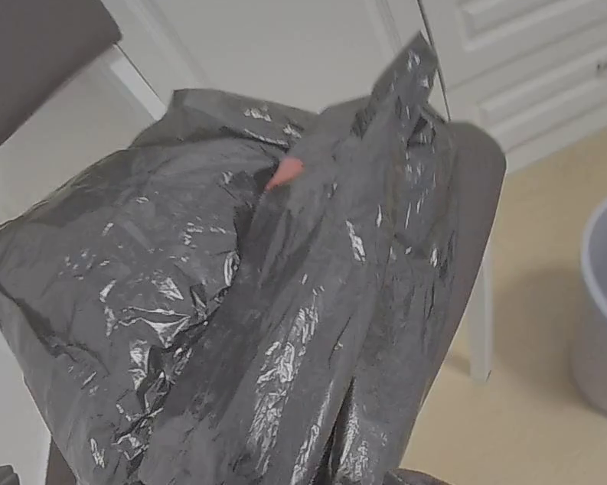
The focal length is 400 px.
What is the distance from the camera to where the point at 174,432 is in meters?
0.162

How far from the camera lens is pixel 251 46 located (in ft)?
1.740

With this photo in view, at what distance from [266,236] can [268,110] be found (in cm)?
12.7

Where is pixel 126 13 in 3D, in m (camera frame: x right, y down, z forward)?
(-0.214, -0.309, 0.449)

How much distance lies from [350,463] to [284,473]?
0.128 feet

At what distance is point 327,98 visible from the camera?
61.5cm

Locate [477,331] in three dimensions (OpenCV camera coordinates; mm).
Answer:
(218, 105, 483)

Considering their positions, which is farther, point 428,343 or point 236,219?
point 236,219

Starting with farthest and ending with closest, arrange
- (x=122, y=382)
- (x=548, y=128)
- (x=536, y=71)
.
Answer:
1. (x=548, y=128)
2. (x=536, y=71)
3. (x=122, y=382)

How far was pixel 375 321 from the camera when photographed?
0.182m

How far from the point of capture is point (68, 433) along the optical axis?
0.193 meters

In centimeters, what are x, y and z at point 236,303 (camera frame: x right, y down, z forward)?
(-3.6, 3.3, 21.3)

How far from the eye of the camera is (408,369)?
17.9 cm

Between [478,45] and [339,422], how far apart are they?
0.655 meters

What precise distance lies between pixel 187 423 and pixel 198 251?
0.109 m

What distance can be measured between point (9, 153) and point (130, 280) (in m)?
0.492

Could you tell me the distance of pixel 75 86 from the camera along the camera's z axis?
0.479 m

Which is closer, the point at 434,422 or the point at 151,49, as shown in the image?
the point at 151,49

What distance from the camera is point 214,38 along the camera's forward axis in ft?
1.665

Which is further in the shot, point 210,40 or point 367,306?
point 210,40

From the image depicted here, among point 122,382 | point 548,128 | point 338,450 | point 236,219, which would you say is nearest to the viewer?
point 338,450

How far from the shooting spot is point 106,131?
54.7 cm

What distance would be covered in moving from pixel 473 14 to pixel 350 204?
560 mm
